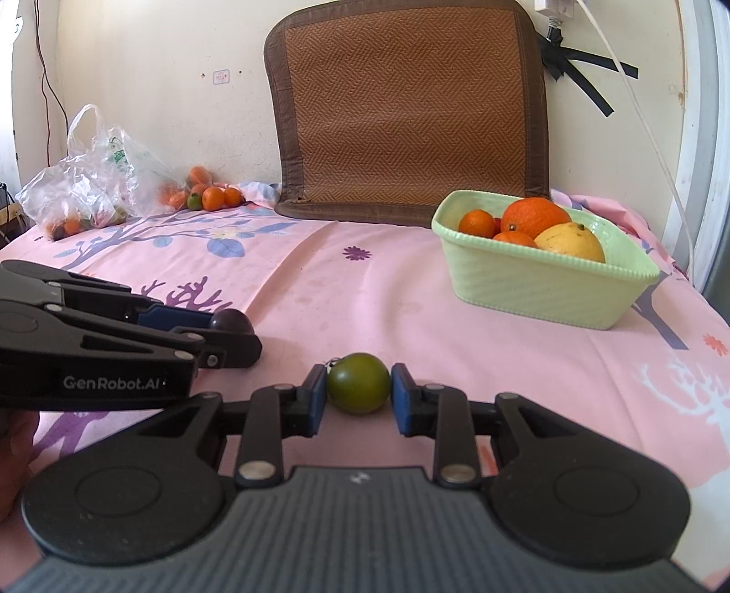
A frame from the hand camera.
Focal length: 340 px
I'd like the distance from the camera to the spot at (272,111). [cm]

The camera is separated from the spot at (272,111) by 46.8 cm.

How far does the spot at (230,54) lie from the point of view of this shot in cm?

The estimated depth of the spot at (230,54) from the camera is 42.7 cm.

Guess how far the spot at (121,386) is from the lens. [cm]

As far as I can tell, the spot at (121,386) is 8.1 cm from the camera.

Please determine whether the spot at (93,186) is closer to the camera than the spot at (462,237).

No

